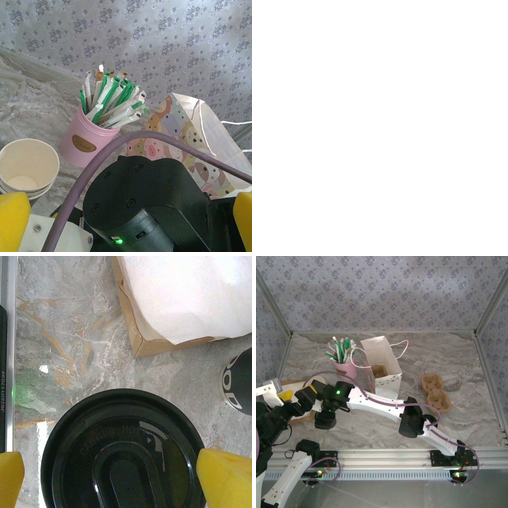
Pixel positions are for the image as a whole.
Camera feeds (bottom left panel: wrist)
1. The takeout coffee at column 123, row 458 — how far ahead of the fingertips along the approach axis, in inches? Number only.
0.5
